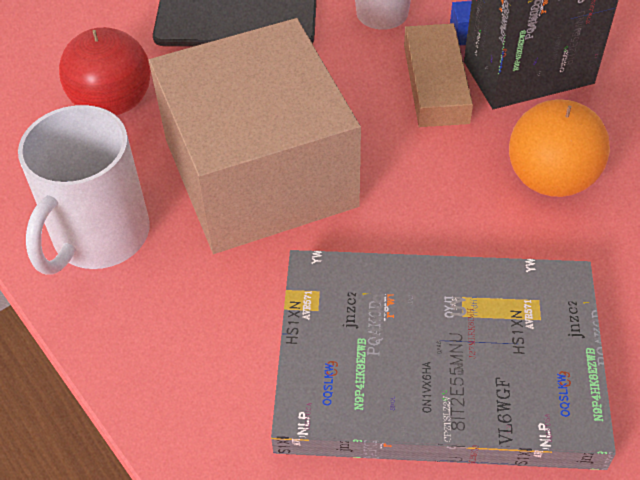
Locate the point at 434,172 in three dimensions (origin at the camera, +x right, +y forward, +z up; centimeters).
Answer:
(9.2, 77.4, 5.4)

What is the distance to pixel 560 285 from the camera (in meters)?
0.676

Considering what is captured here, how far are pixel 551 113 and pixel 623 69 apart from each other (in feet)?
0.539

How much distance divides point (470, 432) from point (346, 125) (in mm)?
228

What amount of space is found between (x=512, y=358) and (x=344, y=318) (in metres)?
0.116

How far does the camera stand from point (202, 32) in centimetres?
86.9

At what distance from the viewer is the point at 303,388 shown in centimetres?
63.1

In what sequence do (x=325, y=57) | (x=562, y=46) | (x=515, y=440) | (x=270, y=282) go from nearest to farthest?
(x=515, y=440) → (x=270, y=282) → (x=562, y=46) → (x=325, y=57)

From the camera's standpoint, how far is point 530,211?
748 mm

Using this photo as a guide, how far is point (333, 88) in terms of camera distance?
0.704 meters

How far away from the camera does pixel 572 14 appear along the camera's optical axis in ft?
2.472

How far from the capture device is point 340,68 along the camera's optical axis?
2.785 feet

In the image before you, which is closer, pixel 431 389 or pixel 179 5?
pixel 431 389

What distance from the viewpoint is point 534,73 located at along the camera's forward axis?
2.605 ft

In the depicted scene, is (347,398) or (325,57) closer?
(347,398)

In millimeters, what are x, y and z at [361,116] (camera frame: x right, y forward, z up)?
(35, 813, 104)

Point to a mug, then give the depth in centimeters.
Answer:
(87, 207), 66.7 centimeters

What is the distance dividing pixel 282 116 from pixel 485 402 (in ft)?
0.801
